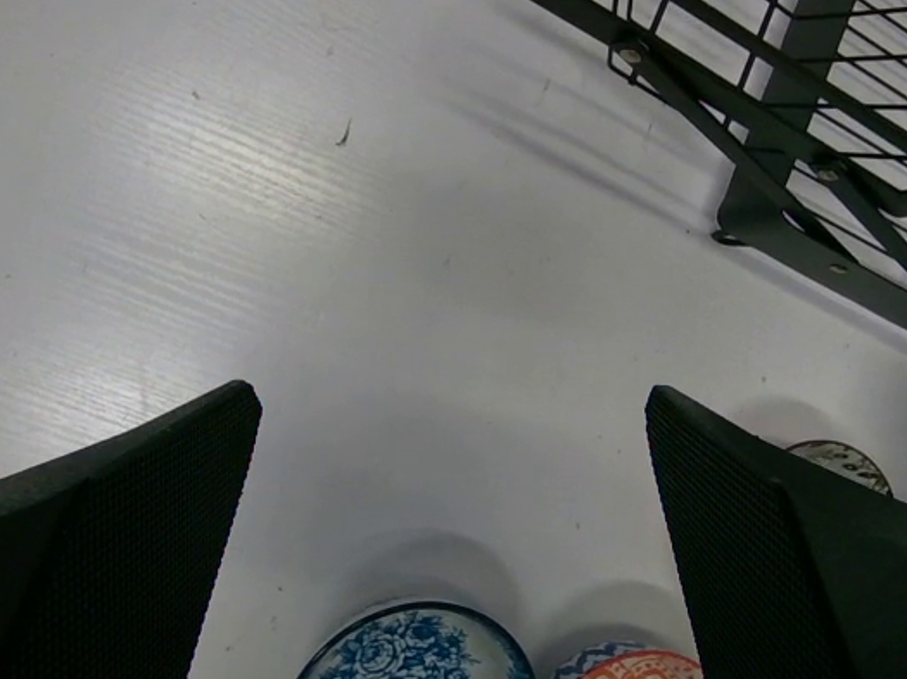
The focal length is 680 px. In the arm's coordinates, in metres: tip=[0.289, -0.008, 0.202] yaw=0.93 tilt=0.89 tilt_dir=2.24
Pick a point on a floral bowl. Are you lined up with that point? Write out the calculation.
Floral bowl: at (418, 664)
Going straight down, the gripper lands at: (349, 337)
Offset right in the picture ≈ 0.034 m
Offset up in the picture ≈ -0.169 m
Picture right, in the arm's axes = (cos(yaw), sin(yaw)) = (cos(0.93), sin(0.93)) = (0.598, 0.802)
Picture up, in the arm's axes = (-sin(yaw), cos(yaw)) = (-0.802, 0.598)
Move = offset right · picture right + offset up · picture up = 0.034 · (0.598, 0.802) + (-0.169) · (-0.802, 0.598) = (0.156, -0.074) m
New position = tip + move = (0.289, -0.008) + (0.156, -0.074) = (0.445, -0.082) m
Length of the move = √(0.156² + (-0.074)²) = 0.173 m
Lined up (within 0.02 m)? 0.173 ≥ 0.02, so no
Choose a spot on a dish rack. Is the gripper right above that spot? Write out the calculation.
Dish rack: at (837, 38)
Going straight down, the gripper lands at: (349, 337)
Offset right in the picture ≈ 0.227 m
Offset up in the picture ≈ 0.148 m
Picture right, in the arm's axes = (cos(yaw), sin(yaw)) = (cos(0.93), sin(0.93)) = (0.598, 0.802)
Picture up, in the arm's axes = (-sin(yaw), cos(yaw)) = (-0.802, 0.598)
Move = offset right · picture right + offset up · picture up = 0.227 · (0.598, 0.802) + 0.148 · (-0.802, 0.598) = (0.017, 0.271) m
New position = tip + move = (0.289, -0.008) + (0.017, 0.271) = (0.306, 0.263) m
Length of the move = √(0.017² + 0.271²) = 0.272 m
Lined up (within 0.02 m)? 0.272 ≥ 0.02, so no
